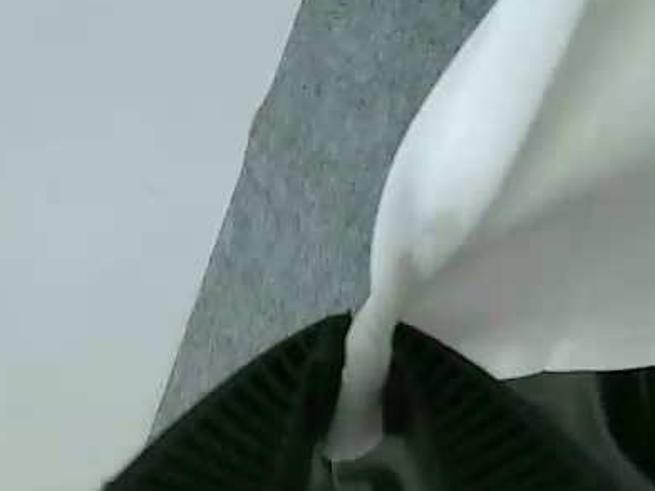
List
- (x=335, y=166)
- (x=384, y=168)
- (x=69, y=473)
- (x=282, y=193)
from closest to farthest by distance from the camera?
1. (x=384, y=168)
2. (x=335, y=166)
3. (x=282, y=193)
4. (x=69, y=473)

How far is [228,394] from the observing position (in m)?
0.11

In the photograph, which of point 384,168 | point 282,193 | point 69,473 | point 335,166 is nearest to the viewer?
point 384,168

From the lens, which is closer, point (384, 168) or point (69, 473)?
point (384, 168)

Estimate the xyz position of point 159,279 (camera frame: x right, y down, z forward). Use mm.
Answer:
(-109, 21, 512)

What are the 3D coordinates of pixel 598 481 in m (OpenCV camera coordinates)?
(0.032, 0.028, 0.088)

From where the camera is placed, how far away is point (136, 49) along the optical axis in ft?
1.38

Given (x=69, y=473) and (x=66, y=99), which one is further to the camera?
(x=69, y=473)

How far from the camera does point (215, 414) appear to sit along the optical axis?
0.10 meters

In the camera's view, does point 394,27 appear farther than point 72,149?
No

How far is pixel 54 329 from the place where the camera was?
1.632ft

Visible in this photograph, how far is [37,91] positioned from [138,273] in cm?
13.8

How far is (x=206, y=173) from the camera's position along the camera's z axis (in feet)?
1.58

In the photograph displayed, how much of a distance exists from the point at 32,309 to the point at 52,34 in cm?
17.2

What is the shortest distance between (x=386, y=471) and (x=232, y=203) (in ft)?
0.76

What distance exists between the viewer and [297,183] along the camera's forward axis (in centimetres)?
44.1

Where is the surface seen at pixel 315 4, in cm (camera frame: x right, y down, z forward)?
(-0.7, -14.0, 43.5)

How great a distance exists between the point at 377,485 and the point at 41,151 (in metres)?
0.26

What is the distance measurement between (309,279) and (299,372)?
308 millimetres

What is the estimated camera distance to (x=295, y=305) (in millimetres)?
434

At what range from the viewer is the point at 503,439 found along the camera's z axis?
99 mm

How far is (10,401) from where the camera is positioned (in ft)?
1.68

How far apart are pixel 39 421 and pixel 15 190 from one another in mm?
175
